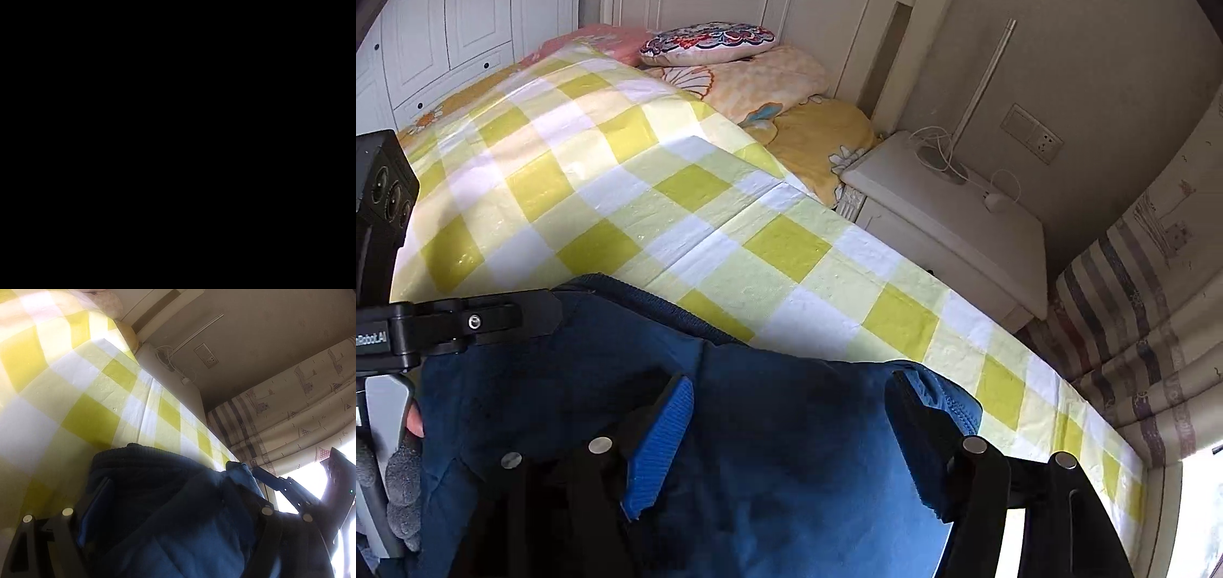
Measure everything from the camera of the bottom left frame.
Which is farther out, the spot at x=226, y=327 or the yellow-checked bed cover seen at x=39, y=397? the spot at x=226, y=327
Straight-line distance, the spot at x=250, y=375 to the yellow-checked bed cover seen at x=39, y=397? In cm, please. approximately 126.4 centimeters
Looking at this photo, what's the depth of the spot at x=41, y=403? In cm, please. approximately 10.6 centimeters
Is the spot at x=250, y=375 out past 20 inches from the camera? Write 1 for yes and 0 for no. 1
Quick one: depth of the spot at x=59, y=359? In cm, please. approximately 13.9 centimeters
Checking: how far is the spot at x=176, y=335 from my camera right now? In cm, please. approximately 87.2 centimeters
